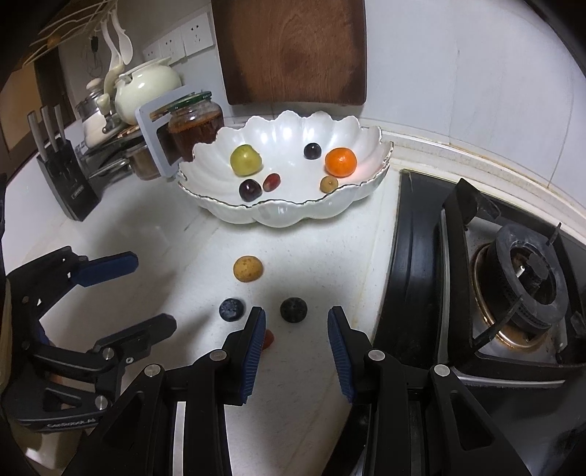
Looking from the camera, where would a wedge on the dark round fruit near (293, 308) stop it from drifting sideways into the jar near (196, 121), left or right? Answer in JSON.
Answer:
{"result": "left"}
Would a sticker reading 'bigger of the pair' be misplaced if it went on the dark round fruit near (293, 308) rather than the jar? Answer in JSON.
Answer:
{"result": "yes"}
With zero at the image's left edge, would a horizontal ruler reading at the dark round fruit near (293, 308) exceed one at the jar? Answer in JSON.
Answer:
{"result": "yes"}
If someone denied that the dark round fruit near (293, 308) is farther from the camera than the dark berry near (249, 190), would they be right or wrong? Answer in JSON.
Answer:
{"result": "right"}
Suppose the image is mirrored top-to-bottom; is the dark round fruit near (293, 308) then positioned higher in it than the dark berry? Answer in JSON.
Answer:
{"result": "yes"}
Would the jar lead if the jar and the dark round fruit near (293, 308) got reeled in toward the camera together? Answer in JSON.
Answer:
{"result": "no"}
